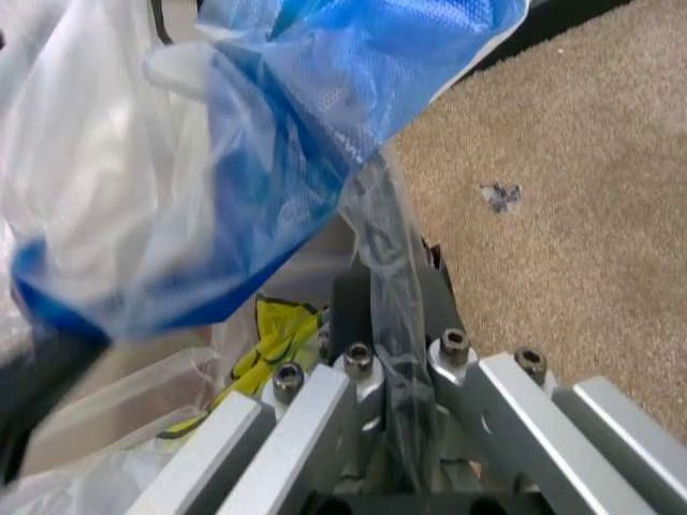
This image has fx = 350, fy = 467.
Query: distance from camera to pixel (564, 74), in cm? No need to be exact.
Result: 43 cm
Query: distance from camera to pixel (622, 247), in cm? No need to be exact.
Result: 34 cm
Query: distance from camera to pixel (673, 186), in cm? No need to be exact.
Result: 34 cm
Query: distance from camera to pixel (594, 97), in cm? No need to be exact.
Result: 41 cm
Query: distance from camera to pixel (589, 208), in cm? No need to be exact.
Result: 36 cm
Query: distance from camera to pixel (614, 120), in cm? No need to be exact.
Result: 39 cm
